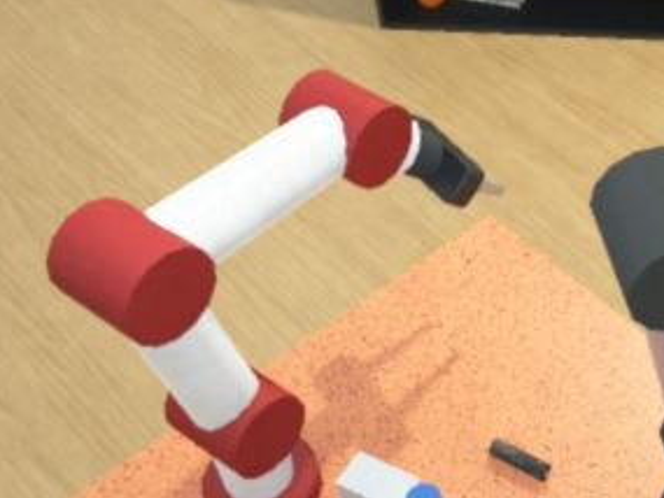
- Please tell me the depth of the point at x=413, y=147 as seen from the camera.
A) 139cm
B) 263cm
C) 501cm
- A
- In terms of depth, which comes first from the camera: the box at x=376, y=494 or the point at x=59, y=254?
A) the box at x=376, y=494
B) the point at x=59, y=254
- B
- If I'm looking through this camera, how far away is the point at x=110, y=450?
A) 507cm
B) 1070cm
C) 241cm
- C
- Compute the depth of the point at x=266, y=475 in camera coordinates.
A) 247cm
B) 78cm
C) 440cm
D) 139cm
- D
